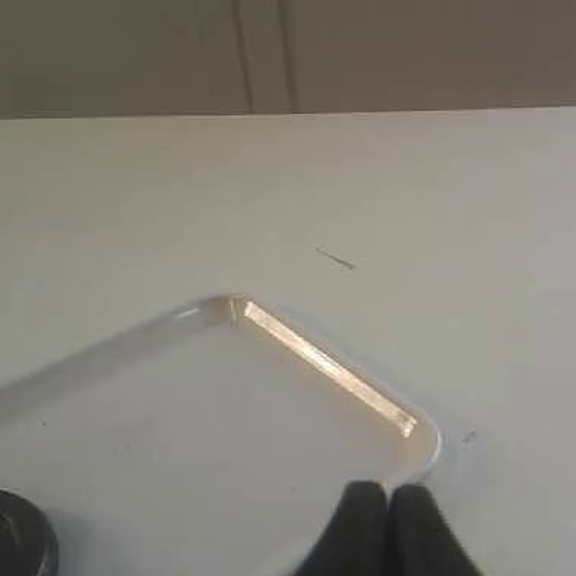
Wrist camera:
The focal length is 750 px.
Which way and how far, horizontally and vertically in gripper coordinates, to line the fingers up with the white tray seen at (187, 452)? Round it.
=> Left: 9 centimeters; down: 10 centimeters
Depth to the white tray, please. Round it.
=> About 35 centimeters
